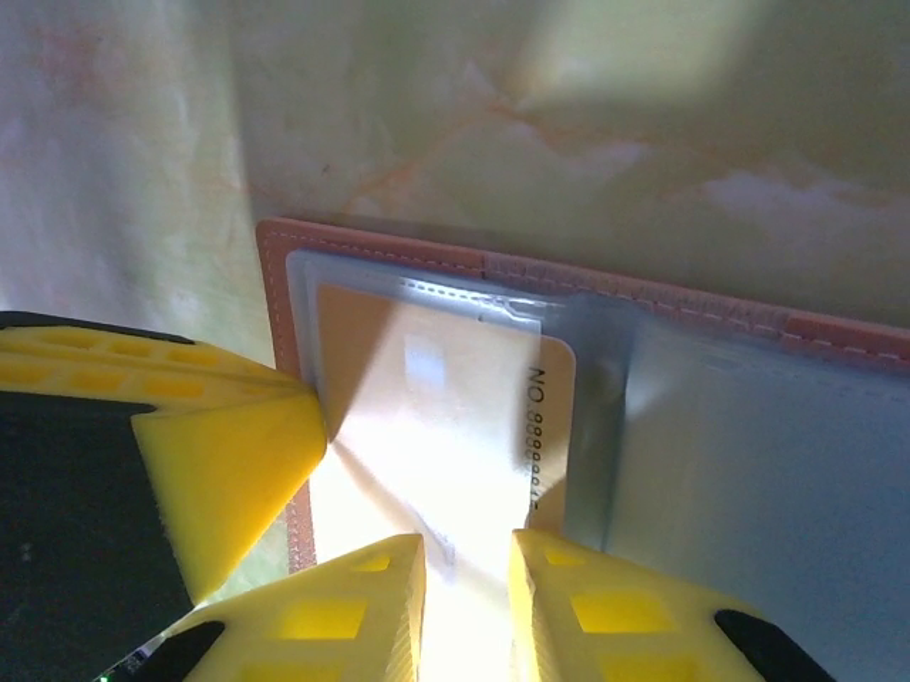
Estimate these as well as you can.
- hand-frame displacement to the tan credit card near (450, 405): 3 millimeters to the left, 20 millimeters up, 16 millimeters forward
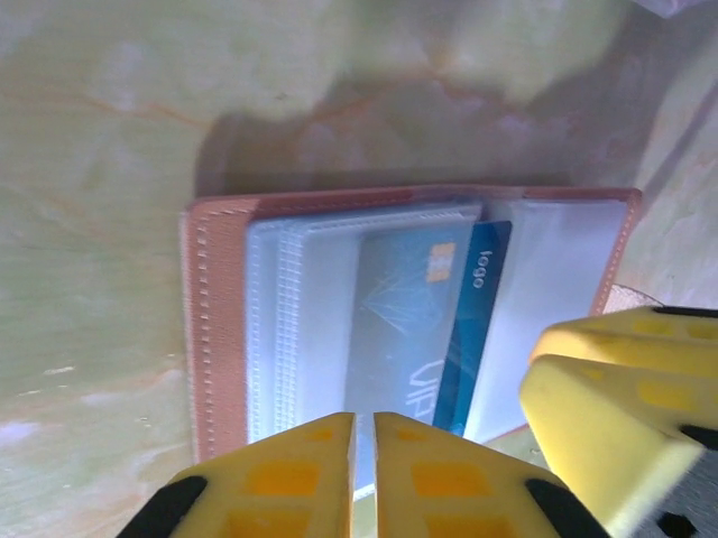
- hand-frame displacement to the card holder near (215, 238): 31 millimeters to the left, 33 millimeters up, 14 millimeters forward
